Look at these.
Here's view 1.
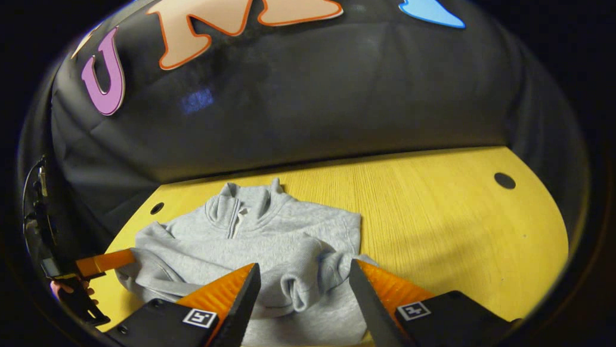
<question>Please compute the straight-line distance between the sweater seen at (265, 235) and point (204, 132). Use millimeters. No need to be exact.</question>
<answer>~299 mm</answer>
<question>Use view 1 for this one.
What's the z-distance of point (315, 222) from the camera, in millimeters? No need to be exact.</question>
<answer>~259 mm</answer>
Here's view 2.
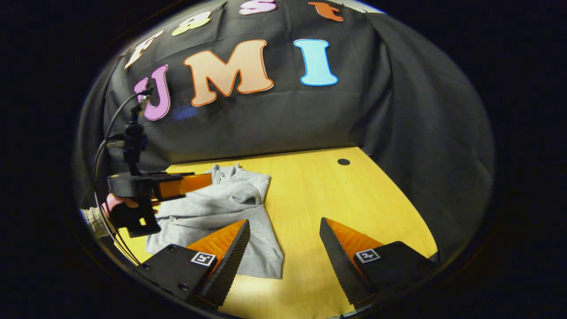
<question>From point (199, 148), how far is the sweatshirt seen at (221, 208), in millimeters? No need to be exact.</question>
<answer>~443 mm</answer>
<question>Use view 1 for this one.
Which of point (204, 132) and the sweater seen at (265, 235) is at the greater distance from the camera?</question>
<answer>point (204, 132)</answer>
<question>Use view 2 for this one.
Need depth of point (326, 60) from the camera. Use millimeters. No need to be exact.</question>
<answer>~480 mm</answer>
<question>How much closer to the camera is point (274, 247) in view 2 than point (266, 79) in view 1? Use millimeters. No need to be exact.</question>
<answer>51 mm</answer>
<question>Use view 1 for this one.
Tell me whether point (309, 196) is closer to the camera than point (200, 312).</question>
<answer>no</answer>
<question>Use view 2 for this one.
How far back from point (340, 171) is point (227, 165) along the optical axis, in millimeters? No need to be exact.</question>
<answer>~120 mm</answer>
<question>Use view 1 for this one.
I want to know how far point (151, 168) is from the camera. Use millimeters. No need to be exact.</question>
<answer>~455 mm</answer>
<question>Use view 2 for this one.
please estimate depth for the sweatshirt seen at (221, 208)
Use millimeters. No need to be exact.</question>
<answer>~359 mm</answer>
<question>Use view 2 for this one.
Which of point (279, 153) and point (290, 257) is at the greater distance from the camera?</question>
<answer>point (279, 153)</answer>
